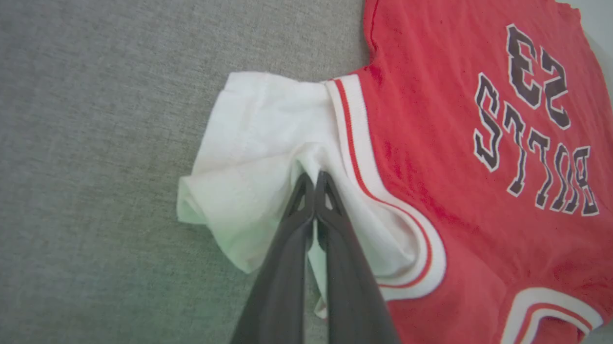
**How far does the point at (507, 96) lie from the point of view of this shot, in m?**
0.173

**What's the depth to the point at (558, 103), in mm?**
203

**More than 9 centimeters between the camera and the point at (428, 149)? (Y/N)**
Y

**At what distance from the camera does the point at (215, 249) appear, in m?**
0.106

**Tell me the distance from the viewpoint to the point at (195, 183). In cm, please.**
9.9

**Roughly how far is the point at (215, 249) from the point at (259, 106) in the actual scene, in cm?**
6.9

